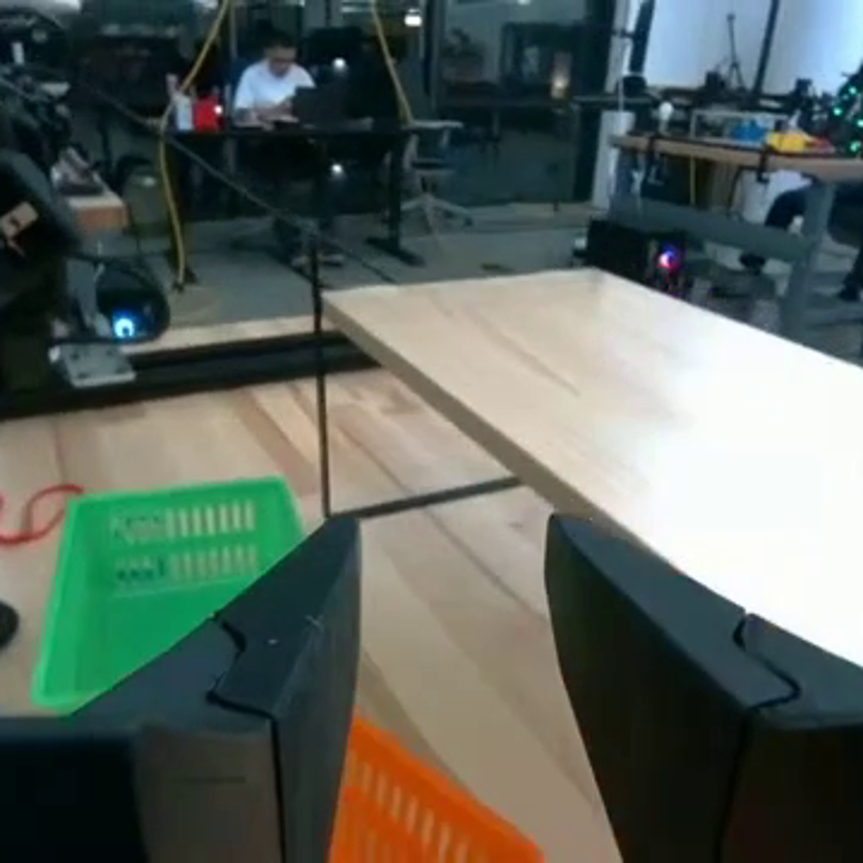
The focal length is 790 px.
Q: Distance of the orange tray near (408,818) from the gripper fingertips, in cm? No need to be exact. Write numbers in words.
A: Nineteen centimetres
